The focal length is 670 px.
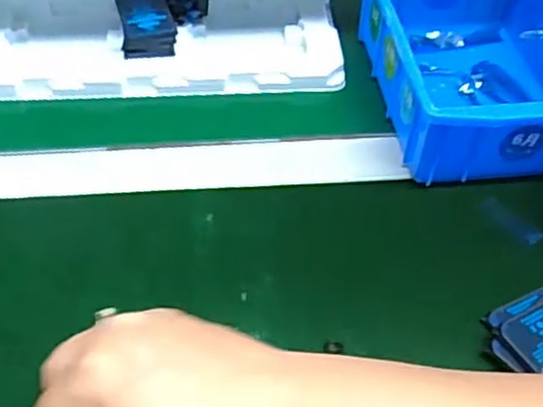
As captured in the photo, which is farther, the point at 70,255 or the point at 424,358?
the point at 70,255

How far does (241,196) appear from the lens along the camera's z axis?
0.433 metres

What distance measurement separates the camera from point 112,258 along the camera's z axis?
397mm

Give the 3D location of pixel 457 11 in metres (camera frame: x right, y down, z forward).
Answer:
(0.150, -0.152, 0.563)

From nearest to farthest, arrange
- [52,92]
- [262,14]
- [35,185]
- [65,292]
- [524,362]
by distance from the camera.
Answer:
[524,362] < [65,292] < [35,185] < [52,92] < [262,14]

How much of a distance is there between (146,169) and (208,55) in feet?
0.401

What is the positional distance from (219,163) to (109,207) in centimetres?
7.9

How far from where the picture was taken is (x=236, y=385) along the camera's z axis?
0.747 ft

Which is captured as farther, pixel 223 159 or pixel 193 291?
pixel 223 159

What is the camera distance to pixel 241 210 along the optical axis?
0.424m

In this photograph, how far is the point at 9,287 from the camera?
0.382 meters

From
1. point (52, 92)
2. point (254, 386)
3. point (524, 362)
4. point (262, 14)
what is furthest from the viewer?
point (262, 14)

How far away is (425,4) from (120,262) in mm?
325

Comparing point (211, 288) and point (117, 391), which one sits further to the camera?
point (211, 288)

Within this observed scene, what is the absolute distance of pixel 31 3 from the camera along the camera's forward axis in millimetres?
561

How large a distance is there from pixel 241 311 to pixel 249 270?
2.9 cm

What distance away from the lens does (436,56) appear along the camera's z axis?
52.9 centimetres

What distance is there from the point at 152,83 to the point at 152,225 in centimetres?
13.4

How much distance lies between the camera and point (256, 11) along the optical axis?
57.4 cm

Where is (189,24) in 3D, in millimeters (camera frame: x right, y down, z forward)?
(-65, -138, 540)

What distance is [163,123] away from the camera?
0.614 meters

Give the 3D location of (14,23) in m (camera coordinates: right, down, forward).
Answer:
(-0.203, -0.140, 0.542)

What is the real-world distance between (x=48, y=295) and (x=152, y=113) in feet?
0.882
